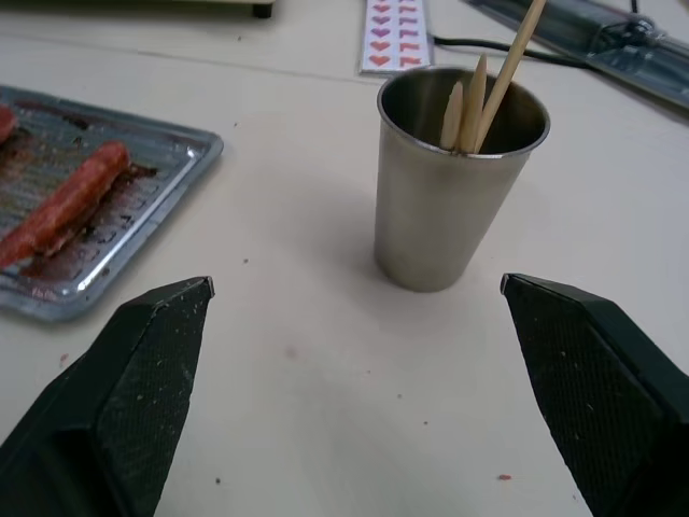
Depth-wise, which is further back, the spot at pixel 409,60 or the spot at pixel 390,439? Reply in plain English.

Between the spot at pixel 409,60 and the spot at pixel 390,439, the object deeper in the scene is the spot at pixel 409,60.

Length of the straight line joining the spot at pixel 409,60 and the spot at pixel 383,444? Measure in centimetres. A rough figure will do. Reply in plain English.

Taking depth into account, the spot at pixel 409,60 and the spot at pixel 383,444 are 32 centimetres apart.

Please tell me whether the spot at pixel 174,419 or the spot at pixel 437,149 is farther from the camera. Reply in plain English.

Of the spot at pixel 174,419 and the spot at pixel 437,149, the more distant from the viewpoint is the spot at pixel 437,149.

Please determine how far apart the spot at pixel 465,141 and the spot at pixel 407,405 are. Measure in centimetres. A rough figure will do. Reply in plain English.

The spot at pixel 407,405 lies at a distance from the spot at pixel 465,141 of about 11 centimetres.

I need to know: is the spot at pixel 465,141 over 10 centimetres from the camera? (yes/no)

yes

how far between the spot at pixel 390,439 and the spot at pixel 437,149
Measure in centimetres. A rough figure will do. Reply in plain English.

Between the spot at pixel 390,439 and the spot at pixel 437,149, the distance is 11 centimetres.

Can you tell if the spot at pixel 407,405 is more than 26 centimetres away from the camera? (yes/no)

no

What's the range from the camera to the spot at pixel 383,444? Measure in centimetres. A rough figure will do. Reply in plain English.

Seen from the camera, the spot at pixel 383,444 lies at a depth of 16 centimetres.

